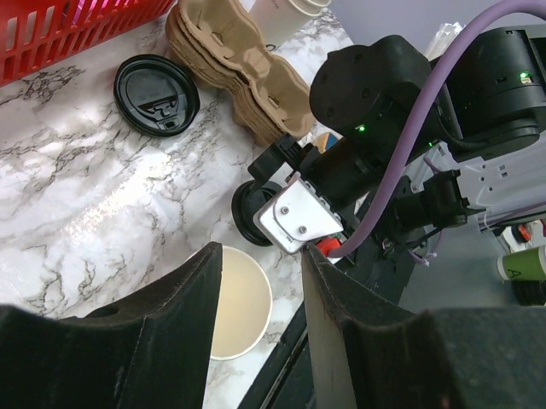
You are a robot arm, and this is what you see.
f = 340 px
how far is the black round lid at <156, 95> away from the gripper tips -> Roughly 30.2 centimetres.
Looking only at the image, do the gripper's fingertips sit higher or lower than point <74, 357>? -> Higher.
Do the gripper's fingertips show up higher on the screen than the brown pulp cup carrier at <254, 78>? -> No.
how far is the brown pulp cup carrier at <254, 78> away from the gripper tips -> Roughly 31.5 centimetres.
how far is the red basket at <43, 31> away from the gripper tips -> Roughly 27.0 centimetres.
